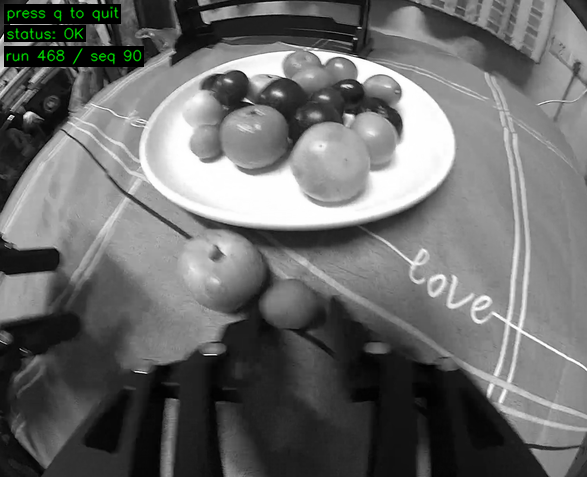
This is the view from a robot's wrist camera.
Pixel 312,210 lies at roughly 6 inches from the camera.
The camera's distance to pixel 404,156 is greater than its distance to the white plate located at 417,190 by 2 inches.
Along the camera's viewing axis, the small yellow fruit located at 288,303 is 4 inches out.
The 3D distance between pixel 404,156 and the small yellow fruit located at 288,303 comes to 5 inches.
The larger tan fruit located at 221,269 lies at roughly 4 inches from the camera.
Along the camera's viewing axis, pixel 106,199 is 7 inches out.
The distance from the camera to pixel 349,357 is 3 inches.
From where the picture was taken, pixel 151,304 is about 5 inches away.
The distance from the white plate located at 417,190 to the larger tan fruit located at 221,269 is 4 inches.
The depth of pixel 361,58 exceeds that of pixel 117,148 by 2 inches.
